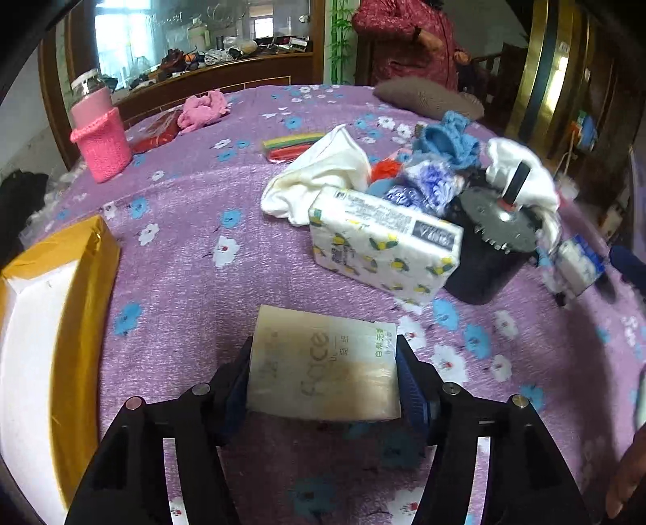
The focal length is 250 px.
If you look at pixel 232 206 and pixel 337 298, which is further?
pixel 232 206

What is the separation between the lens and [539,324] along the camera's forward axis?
12.0 cm

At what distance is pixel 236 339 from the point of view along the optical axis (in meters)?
0.116

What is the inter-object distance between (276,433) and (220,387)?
3.6 centimetres

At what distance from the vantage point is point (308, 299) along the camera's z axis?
0.429 ft

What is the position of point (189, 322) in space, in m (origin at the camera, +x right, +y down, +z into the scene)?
(-0.074, 0.024, 0.120)

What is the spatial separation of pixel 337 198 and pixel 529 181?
0.134m

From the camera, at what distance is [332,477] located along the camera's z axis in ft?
0.261

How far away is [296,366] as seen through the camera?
0.312ft

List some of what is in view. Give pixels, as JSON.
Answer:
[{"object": "window", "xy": [120, 38]}]

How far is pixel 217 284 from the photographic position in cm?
13.5

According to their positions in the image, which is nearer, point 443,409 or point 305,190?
point 443,409

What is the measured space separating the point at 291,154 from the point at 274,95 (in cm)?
30.0

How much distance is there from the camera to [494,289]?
12.5cm

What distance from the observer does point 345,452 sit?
0.087 m

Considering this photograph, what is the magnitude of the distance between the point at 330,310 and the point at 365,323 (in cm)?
2.7

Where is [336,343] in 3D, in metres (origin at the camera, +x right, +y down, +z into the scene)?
(0.004, 0.027, 0.100)

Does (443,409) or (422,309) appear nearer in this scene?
(443,409)
